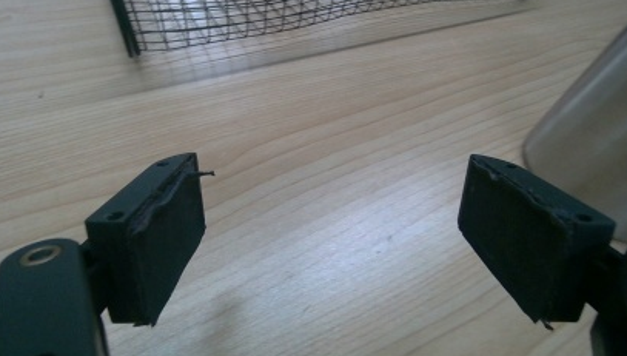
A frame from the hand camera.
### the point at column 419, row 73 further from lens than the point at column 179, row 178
Yes

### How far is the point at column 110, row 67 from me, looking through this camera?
Roughly 8.2 in.

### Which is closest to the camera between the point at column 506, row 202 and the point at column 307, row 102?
The point at column 506, row 202, by the look of it.

